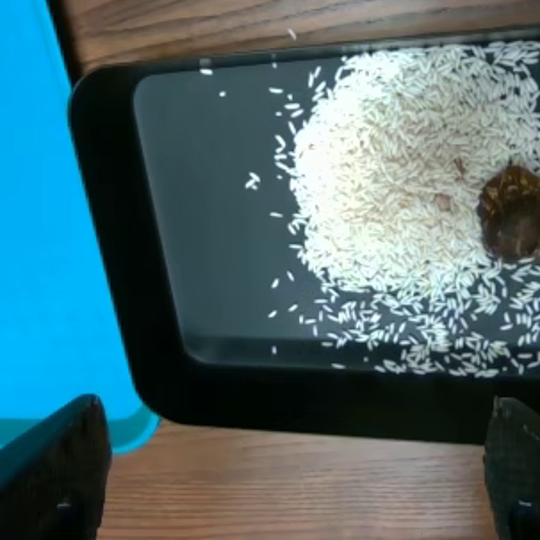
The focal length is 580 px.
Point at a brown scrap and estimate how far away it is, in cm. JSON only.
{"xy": [515, 209], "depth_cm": 24.5}
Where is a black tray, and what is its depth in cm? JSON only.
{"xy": [114, 255], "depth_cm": 28.5}
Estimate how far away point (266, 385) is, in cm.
32.3
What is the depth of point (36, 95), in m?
0.30
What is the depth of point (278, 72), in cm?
26.3
